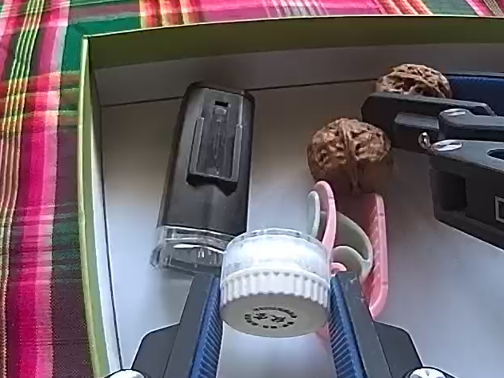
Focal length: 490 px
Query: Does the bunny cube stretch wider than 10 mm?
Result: no bunny cube in this image
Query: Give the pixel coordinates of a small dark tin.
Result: no small dark tin visible
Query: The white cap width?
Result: 26 mm
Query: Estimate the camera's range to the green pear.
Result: no green pear visible
